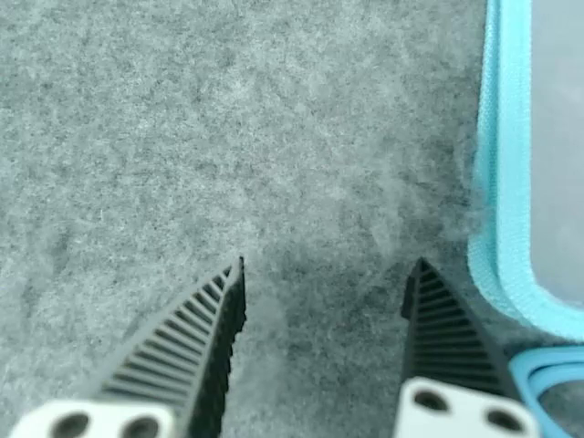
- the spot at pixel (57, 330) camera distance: 143 mm.
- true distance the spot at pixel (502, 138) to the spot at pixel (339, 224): 62 mm.
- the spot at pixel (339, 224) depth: 145 mm.
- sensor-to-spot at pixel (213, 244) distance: 146 mm.
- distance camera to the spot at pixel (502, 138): 140 mm.
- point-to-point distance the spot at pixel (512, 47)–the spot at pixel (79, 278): 174 mm.
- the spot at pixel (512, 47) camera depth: 146 mm.
